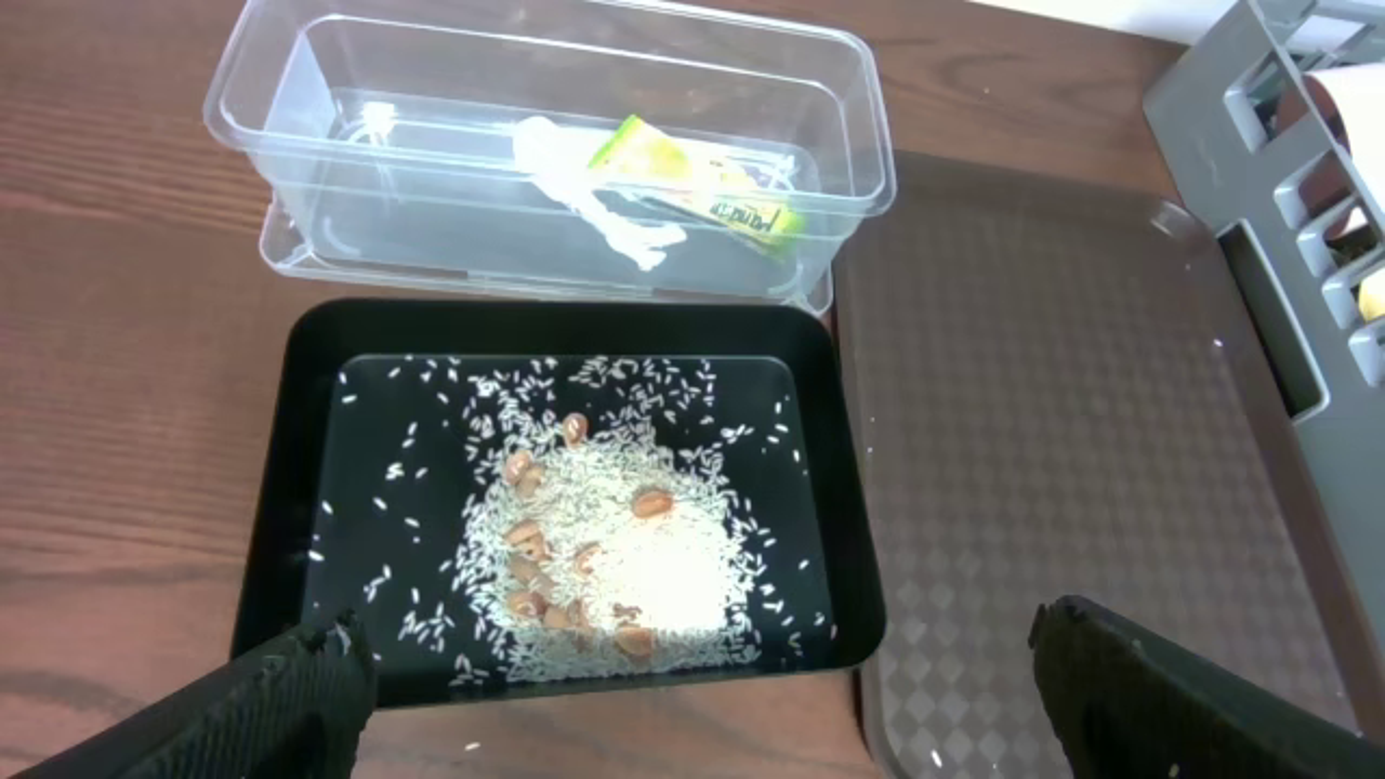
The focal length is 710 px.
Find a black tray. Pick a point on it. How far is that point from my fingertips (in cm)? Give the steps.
Where the fingertips would meet: at (690, 639), depth ≈ 9.5 cm
Black tray: at (767, 345), depth ≈ 40.4 cm
Forward = object depth − fingertip depth = 40.4 − 9.5 = 30.9 cm
Right of the fingertips ≈ 4.1 cm
Down from the fingertips ≈ -6.0 cm
Total distance = √(forward² + right² + down²) = √(30.9² + 4.1² + (-6.0)²) = 31.7 cm
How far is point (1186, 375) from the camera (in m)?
0.463
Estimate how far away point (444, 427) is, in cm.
35.8
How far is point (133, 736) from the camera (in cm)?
6.4
